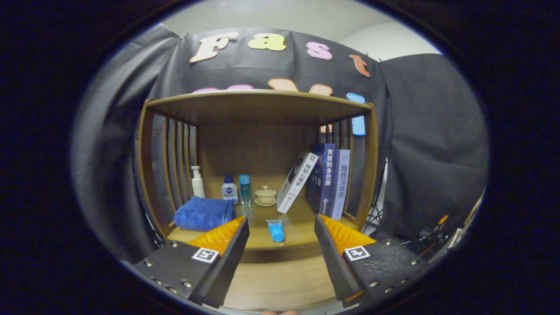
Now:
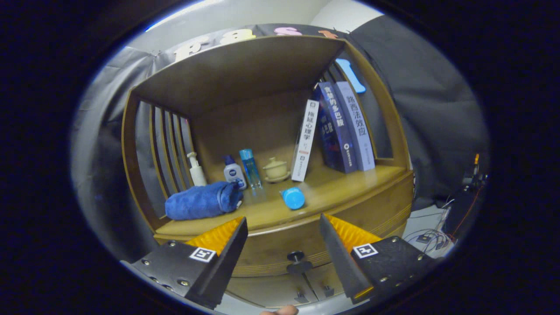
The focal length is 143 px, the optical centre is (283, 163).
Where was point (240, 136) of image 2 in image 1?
[241, 155]
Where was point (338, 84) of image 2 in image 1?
[341, 151]
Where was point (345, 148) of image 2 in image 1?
[324, 201]
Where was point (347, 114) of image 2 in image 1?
[336, 178]
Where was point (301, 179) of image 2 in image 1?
[284, 212]
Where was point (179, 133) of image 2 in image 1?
[187, 144]
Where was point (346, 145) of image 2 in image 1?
[325, 200]
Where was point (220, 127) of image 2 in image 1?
[225, 143]
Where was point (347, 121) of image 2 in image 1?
[333, 183]
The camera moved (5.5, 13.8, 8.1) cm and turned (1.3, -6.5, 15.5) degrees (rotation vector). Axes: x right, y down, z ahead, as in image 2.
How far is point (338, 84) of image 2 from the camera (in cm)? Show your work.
Same point in image 1: (341, 151)
Lens distortion: too large to triangulate
Estimated depth ≈ 27.4 cm
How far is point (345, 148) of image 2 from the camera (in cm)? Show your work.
Same point in image 1: (324, 201)
Lens distortion: too large to triangulate
Estimated depth ≈ 31.2 cm
